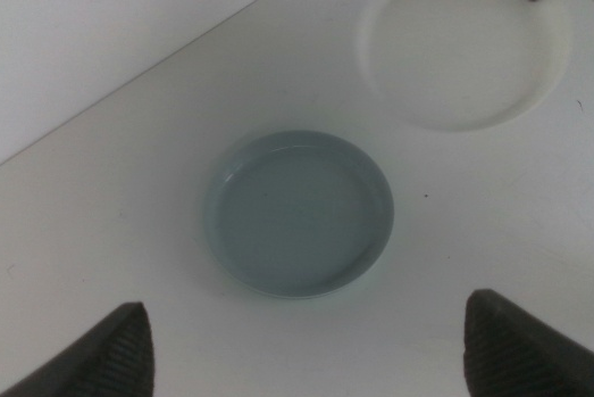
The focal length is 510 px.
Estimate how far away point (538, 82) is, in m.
0.595
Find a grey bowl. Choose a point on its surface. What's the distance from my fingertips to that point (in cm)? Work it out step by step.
Where the fingertips would meet: pixel (317, 331), depth: about 11.9 cm
Grey bowl: pixel (299, 204), depth: about 53.4 cm
Ahead = object depth - fingertip depth = 53.4 - 11.9 = 41.5 cm
Right of the fingertips: about -0.5 cm
Down from the fingertips: about -3.2 cm
Straight-line distance = sqrt(ahead^2 + right^2 + down^2) = sqrt(41.5^2 + (-0.5)^2 + (-3.2)^2) = 41.6 cm
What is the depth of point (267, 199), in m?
0.539
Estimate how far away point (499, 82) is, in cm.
60.4
